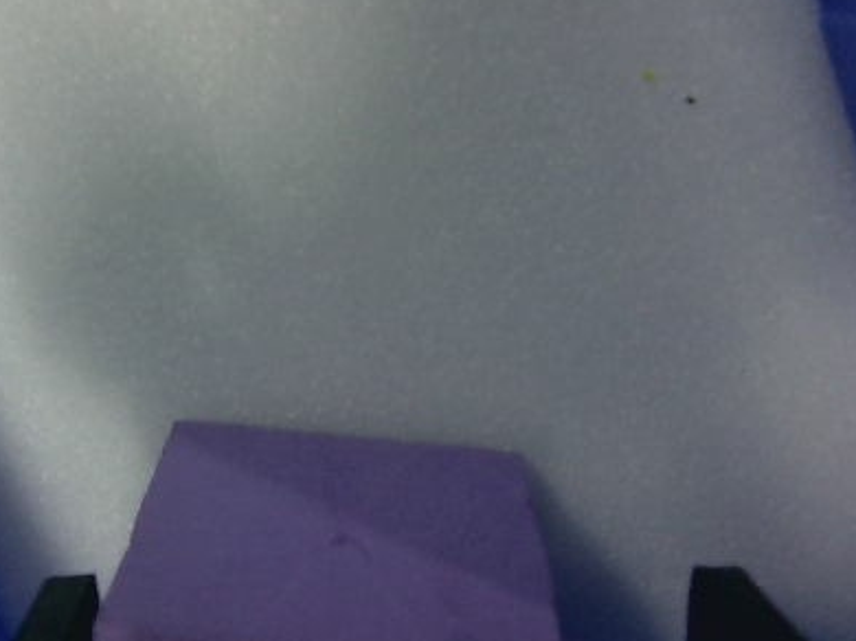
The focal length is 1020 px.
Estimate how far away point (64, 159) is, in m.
0.165
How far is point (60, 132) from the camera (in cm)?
16.4
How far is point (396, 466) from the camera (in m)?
0.166
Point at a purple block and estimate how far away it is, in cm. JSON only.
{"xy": [339, 587], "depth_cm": 13.3}
